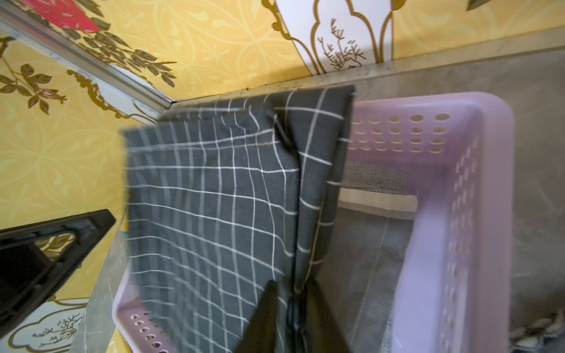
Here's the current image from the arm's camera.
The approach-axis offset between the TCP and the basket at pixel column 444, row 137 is 88 mm.
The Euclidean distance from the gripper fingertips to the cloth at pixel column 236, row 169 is 68 mm.
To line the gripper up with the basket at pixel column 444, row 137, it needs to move 121 mm right.
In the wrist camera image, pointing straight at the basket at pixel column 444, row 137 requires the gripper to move up.
